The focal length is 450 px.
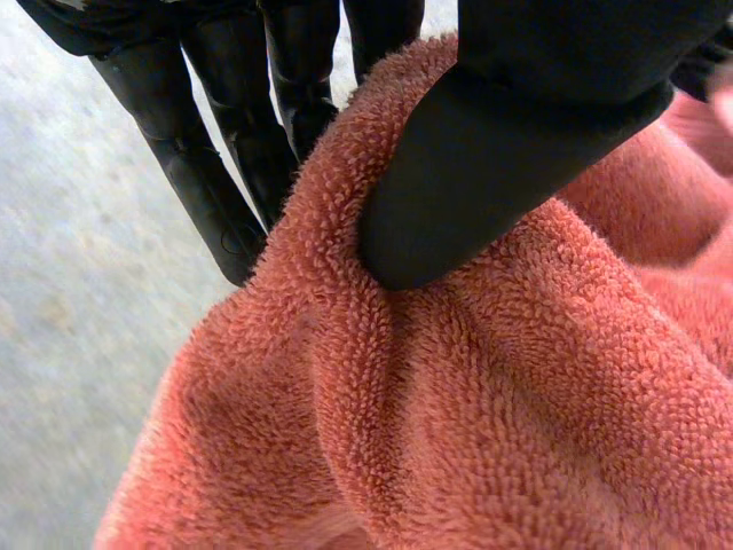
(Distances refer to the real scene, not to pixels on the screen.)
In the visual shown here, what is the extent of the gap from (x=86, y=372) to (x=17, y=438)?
0.106 metres

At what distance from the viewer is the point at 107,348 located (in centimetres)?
60.9

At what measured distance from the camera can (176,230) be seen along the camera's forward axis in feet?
2.163

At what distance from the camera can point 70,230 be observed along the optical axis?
23.85 inches

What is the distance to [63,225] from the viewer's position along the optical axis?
604mm

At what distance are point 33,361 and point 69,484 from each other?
0.166 meters

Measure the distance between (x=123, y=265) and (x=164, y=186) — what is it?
0.129 m

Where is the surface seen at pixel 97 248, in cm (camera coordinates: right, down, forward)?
(-37.2, -4.2, 61.6)

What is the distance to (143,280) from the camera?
2.084 feet

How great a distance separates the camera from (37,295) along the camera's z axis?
0.585 m

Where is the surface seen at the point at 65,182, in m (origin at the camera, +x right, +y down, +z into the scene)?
(-0.412, -0.131, 0.608)

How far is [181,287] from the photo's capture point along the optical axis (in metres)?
0.654

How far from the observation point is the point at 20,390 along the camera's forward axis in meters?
0.569

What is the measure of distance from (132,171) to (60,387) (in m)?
0.310

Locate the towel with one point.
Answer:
[481,401]
